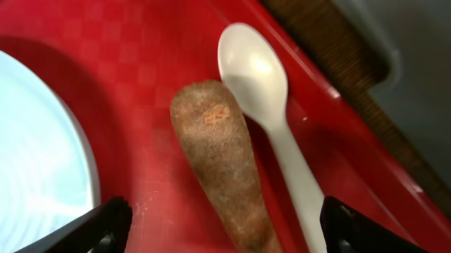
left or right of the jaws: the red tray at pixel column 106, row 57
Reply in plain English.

Should be left.

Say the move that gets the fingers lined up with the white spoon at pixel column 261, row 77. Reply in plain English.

Move 2.0 cm to the right and 4.2 cm up to align with the white spoon at pixel column 261, row 77.

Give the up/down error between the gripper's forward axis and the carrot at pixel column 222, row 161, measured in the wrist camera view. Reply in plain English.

Jog 1.2 cm up.

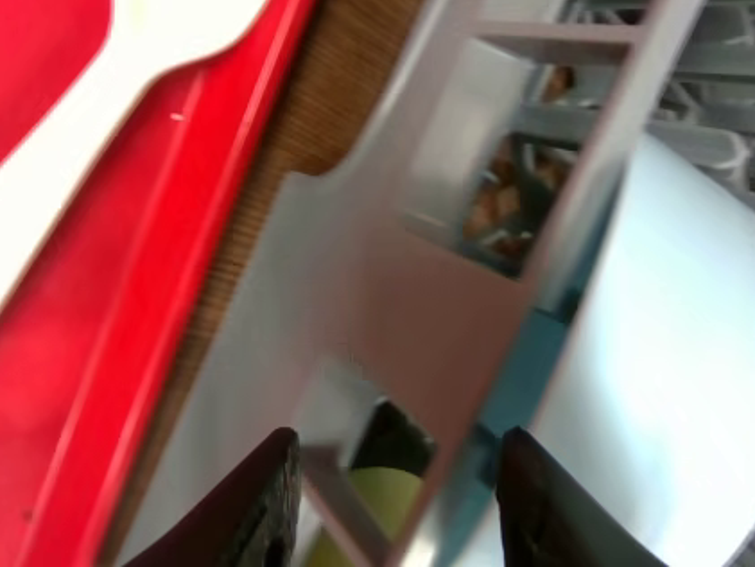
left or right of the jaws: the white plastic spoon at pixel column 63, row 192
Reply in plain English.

Should be left.

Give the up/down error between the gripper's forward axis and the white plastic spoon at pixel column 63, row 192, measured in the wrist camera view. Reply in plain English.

Jog 2.4 cm up.

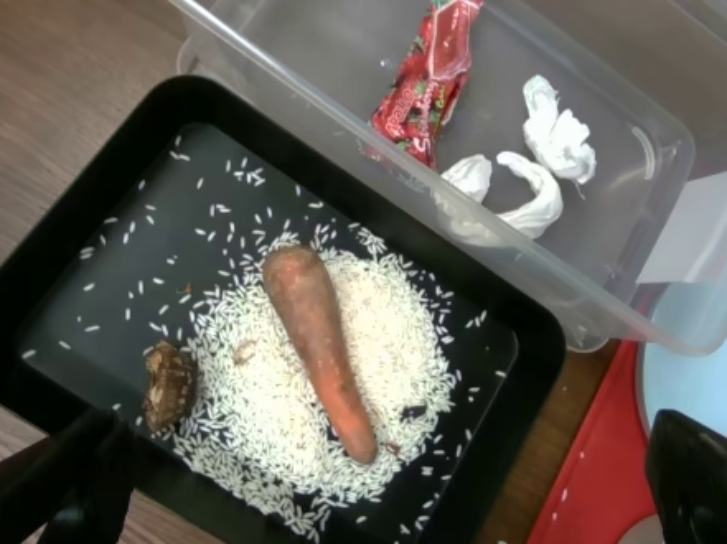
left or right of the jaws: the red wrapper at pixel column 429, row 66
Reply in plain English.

Should be right.

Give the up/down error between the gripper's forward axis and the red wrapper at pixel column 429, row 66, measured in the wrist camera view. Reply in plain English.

Jog 2.7 cm up.

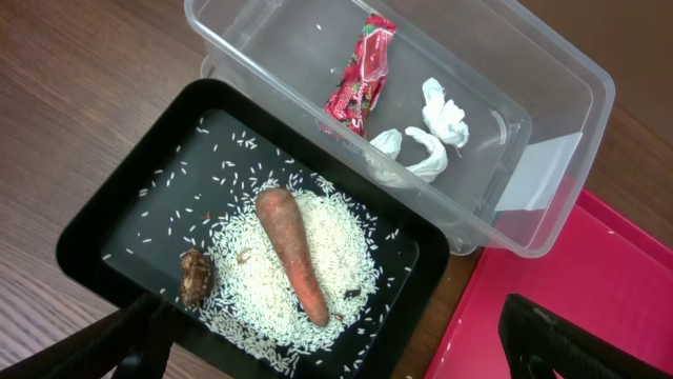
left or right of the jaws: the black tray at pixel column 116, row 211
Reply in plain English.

Should be left.

